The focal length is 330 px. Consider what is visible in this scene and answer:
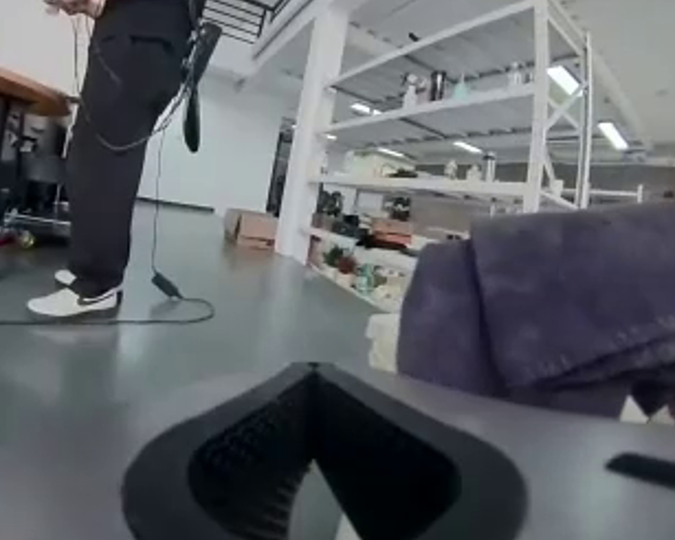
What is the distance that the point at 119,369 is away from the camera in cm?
79.6

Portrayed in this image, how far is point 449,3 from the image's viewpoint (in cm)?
238.4

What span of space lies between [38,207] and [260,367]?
7.154 feet

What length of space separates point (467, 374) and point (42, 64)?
382.3 cm

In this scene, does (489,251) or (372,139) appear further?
(372,139)

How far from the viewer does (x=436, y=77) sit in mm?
1584

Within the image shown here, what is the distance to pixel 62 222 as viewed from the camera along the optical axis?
1.346 m

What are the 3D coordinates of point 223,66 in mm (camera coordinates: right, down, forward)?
(-1708, -3012, 4160)

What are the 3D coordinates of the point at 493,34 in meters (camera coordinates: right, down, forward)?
(0.844, -1.172, 1.361)

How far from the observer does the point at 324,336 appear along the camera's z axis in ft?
4.560

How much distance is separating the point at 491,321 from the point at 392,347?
0.666ft

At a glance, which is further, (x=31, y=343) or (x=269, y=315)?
(x=269, y=315)

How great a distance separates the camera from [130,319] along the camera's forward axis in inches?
42.91

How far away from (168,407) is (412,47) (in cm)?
209.0

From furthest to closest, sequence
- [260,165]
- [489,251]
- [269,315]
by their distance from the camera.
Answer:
[260,165] → [269,315] → [489,251]

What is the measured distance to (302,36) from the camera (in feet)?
10.038

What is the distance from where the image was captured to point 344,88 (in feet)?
8.377
